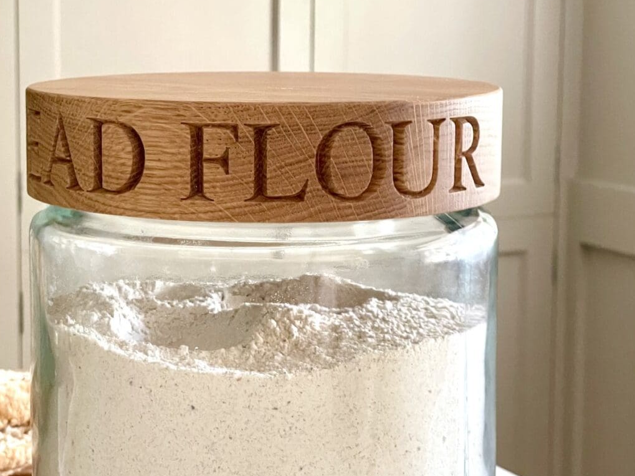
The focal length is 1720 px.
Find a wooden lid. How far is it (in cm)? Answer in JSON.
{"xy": [266, 147], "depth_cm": 38.1}
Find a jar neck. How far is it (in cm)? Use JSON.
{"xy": [257, 228], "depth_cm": 40.0}
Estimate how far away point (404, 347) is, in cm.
40.1
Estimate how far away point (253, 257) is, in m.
0.398
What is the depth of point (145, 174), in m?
0.385
